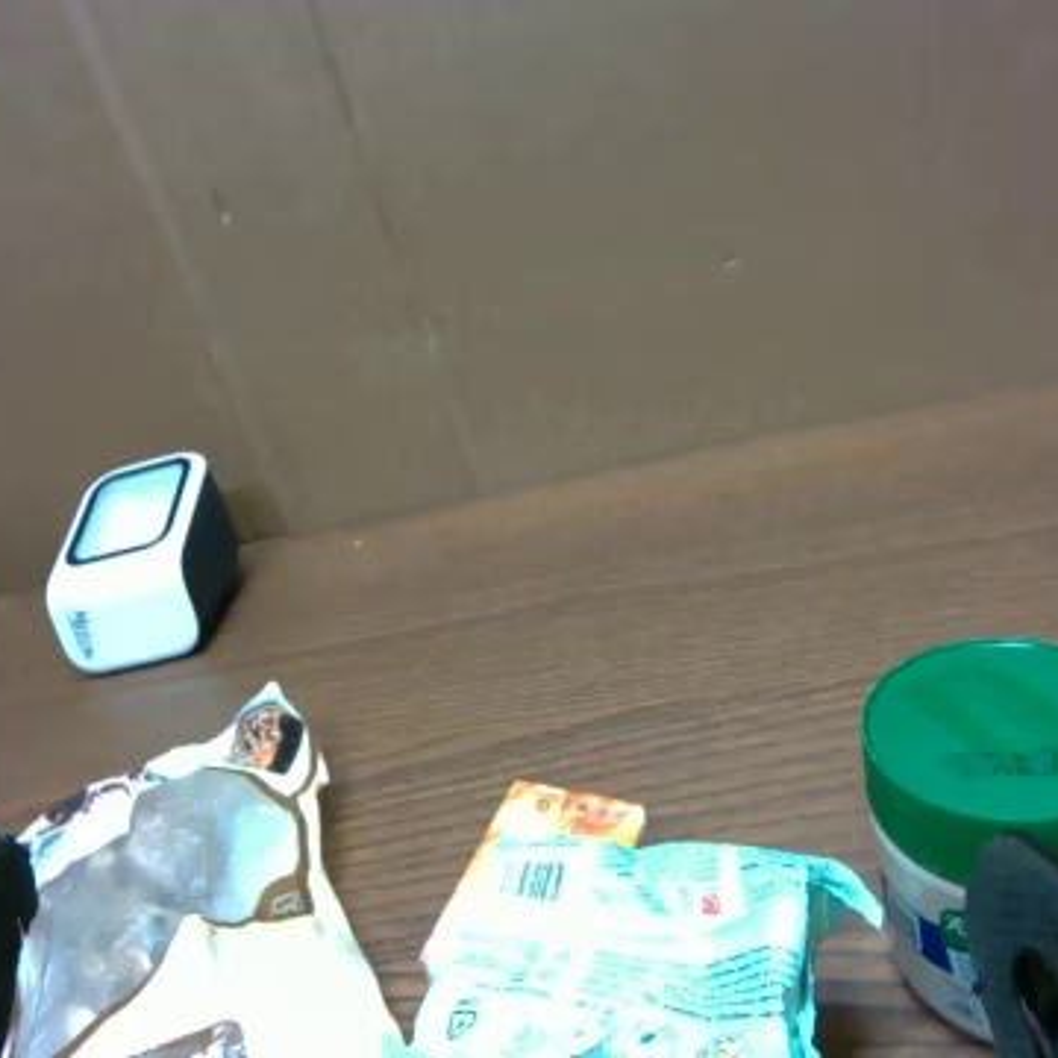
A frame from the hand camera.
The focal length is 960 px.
Can you confirm whether the rounded white scanner is wider than 2 in? Reply YES or NO. -> YES
Does the green-lidded jar have to move farther from or closer to the camera to get to the rounded white scanner? -> farther
In this wrist-camera image, is the barcode closer to the camera than the rounded white scanner or farther from it? -> closer
